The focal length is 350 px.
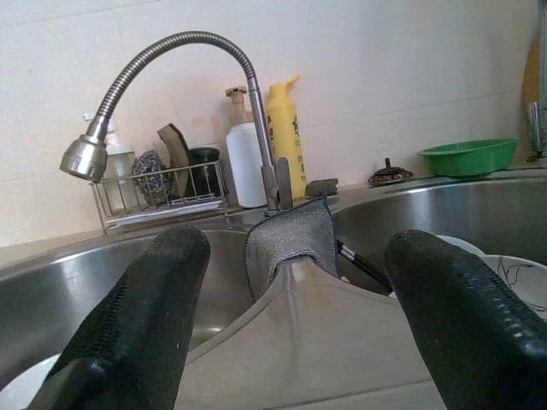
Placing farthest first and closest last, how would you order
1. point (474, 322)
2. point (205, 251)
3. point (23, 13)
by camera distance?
point (23, 13)
point (205, 251)
point (474, 322)

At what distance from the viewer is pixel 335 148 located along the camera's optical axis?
60.6cm

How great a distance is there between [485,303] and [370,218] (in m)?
0.457

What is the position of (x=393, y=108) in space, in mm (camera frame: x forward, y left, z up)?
(602, -201, 165)

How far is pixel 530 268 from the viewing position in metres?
0.346

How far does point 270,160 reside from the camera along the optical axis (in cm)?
49.2

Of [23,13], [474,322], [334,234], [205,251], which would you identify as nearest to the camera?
[474,322]

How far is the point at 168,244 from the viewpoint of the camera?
0.084 metres

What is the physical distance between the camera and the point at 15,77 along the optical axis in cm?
54.4

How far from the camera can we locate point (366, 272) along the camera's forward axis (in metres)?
0.460

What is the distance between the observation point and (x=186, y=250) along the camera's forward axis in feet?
0.280

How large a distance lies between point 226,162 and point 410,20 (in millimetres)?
383

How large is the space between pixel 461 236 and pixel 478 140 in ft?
0.684

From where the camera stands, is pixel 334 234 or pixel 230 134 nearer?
pixel 334 234

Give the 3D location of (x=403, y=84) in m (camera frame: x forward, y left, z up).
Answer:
(0.594, -0.216, 0.204)

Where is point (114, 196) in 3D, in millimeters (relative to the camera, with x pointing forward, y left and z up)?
(545, 254, 12)

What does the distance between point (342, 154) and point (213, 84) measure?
9.69 inches

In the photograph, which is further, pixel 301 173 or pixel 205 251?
pixel 301 173

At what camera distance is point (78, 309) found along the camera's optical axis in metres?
0.461

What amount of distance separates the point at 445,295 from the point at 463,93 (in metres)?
0.643

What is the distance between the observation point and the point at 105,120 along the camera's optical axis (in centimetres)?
35.8

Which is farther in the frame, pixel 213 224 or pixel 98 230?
pixel 98 230

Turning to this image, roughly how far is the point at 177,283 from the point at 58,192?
61.3 centimetres
